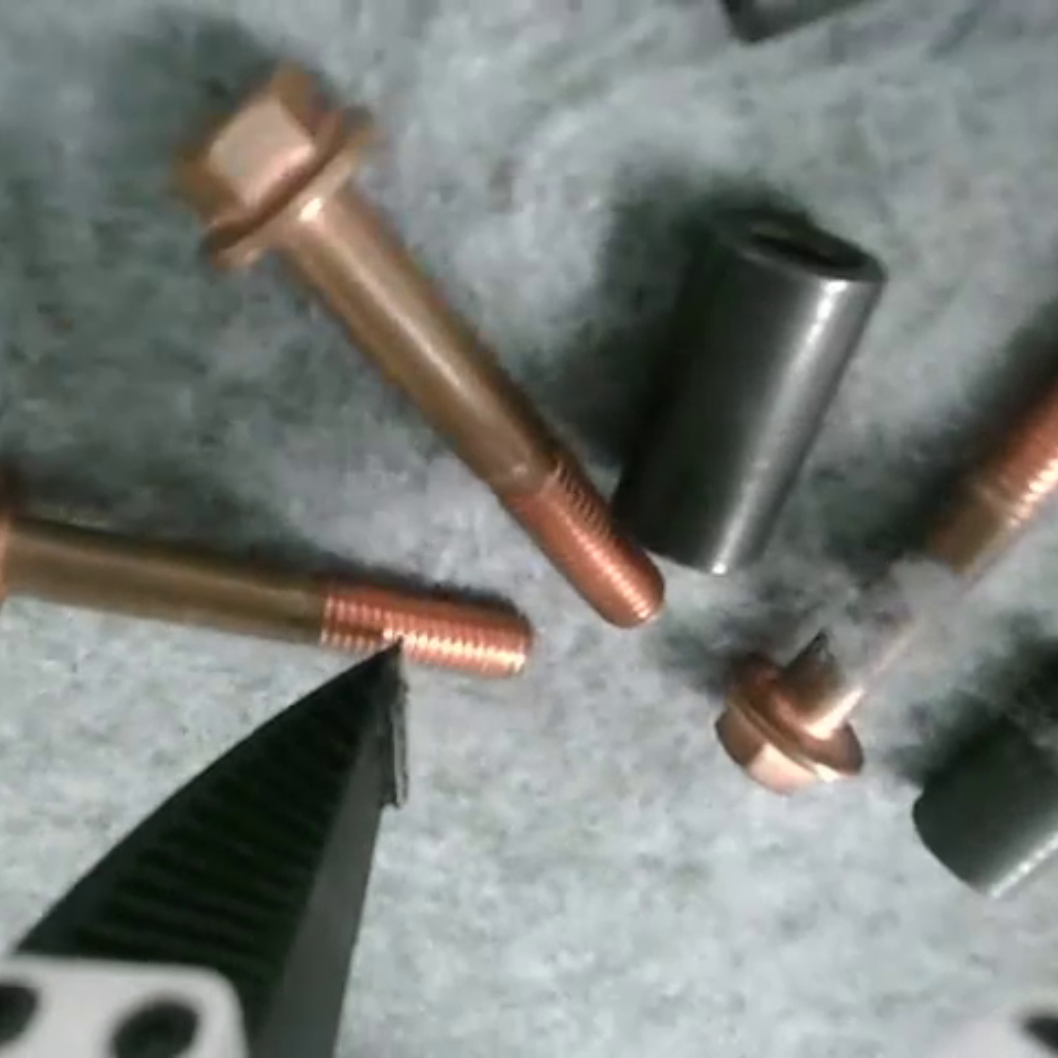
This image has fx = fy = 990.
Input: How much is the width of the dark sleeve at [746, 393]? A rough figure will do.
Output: 16 millimetres
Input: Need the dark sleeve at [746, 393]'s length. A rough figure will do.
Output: 36 millimetres
